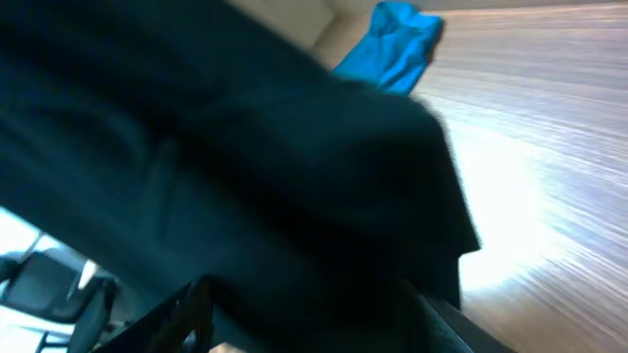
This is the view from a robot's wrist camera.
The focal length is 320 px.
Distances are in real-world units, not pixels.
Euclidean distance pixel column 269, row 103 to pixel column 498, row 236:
27.8 cm.
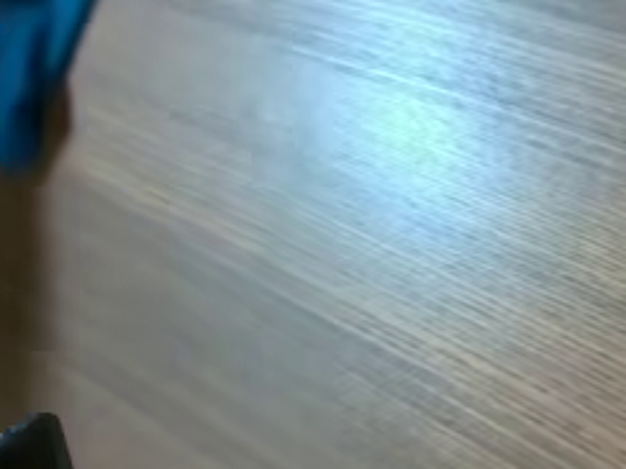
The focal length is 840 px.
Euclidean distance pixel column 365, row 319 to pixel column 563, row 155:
10.8 cm.
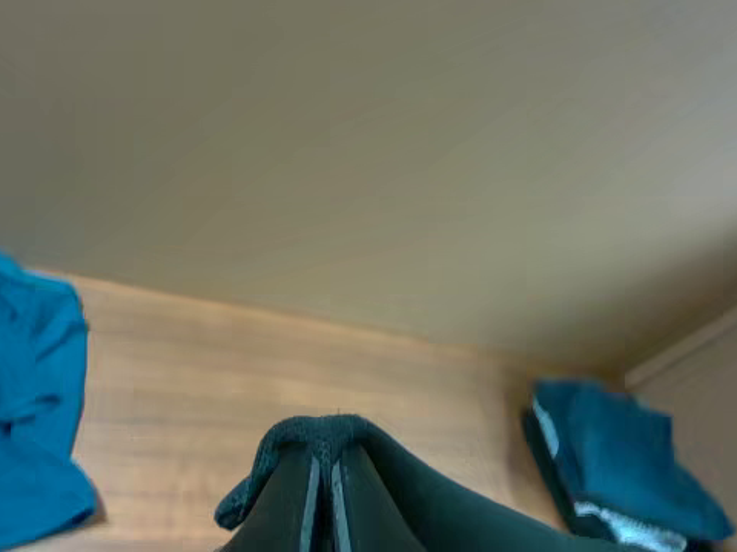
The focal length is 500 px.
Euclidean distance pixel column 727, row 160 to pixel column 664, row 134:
12.7 cm.
